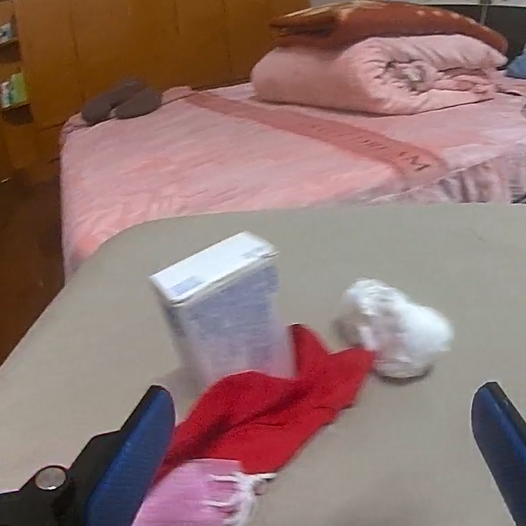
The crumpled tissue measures 0.047 m across.
